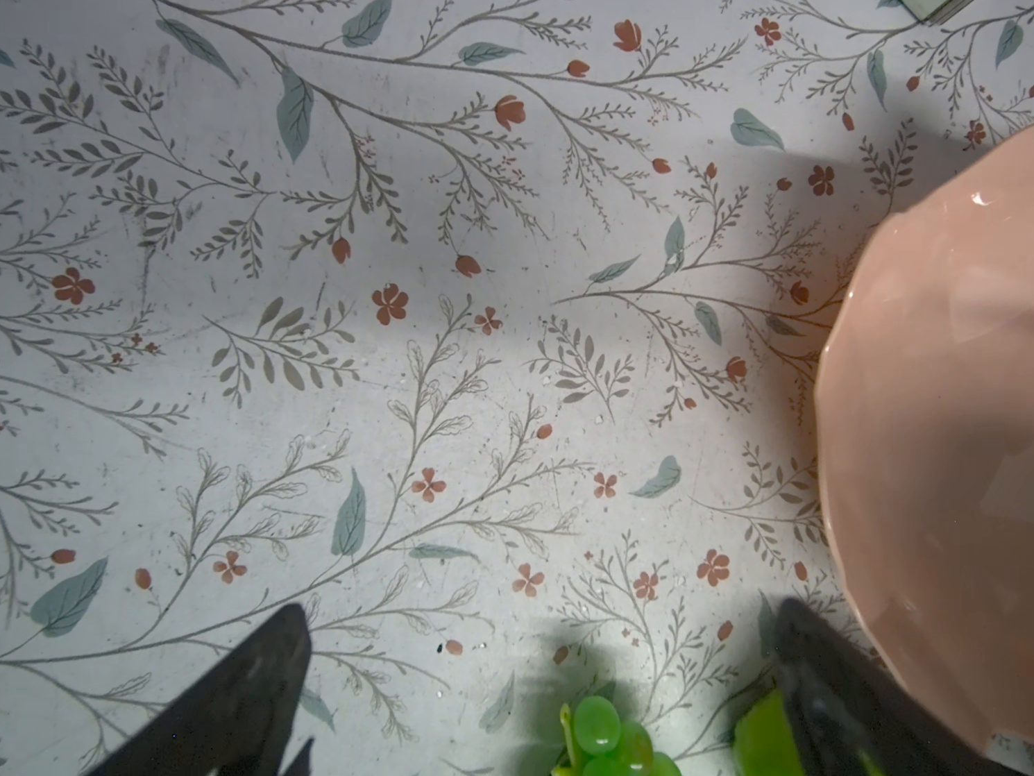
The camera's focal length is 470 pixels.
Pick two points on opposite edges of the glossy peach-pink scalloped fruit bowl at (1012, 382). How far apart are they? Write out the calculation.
True size ~ 23.8 cm
Opposite edges: (1009, 139), (1009, 731)
Size in pixels = 731 - 139 = 592 px
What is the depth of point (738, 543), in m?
0.23
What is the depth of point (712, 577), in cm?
23.2
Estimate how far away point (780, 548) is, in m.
0.24
